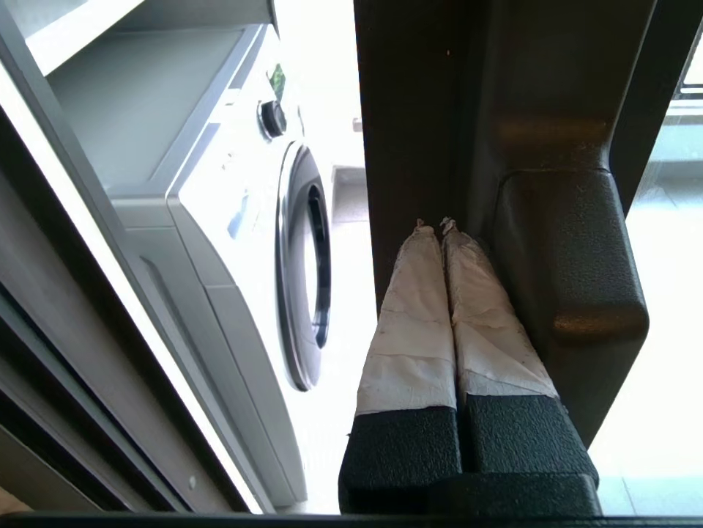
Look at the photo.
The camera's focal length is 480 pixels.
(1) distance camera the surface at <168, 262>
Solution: 54.8 centimeters
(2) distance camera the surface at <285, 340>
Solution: 73.3 centimeters
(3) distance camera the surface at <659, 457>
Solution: 108.1 centimeters
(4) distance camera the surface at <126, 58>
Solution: 82.1 centimeters
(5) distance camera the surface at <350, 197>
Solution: 191.3 centimeters
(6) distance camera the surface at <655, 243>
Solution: 156.9 centimeters
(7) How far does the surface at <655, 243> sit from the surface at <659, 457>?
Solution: 79.8 centimeters
